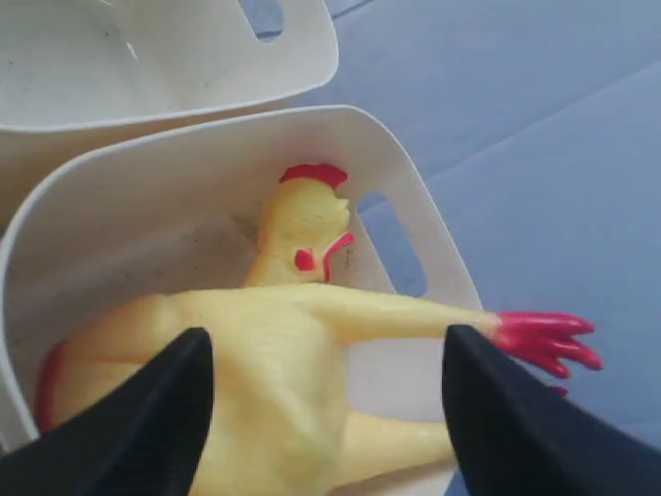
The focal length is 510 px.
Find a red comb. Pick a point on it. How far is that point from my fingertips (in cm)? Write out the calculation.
Where the fingertips would meet: at (326, 361), depth ≈ 12.0 cm
Red comb: at (324, 173), depth ≈ 33.4 cm
Ahead = object depth - fingertip depth = 33.4 - 12.0 = 21.4 cm
Right of the fingertips ≈ -0.2 cm
Down from the fingertips ≈ -6.7 cm
Distance = √(ahead² + right² + down²) = √(21.4² + (-0.2)² + (-6.7)²) = 22.4 cm
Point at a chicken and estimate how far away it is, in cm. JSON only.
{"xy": [285, 434], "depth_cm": 20.3}
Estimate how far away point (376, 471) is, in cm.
23.9
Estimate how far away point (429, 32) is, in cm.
44.2
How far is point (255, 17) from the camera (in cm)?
33.6
